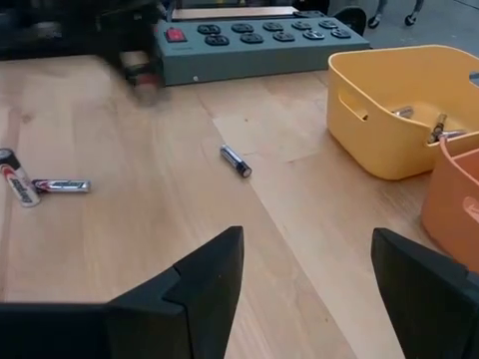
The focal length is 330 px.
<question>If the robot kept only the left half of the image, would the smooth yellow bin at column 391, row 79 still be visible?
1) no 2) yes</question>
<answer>1) no</answer>
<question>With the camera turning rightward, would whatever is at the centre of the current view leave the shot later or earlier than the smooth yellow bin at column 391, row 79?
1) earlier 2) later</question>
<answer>1) earlier</answer>
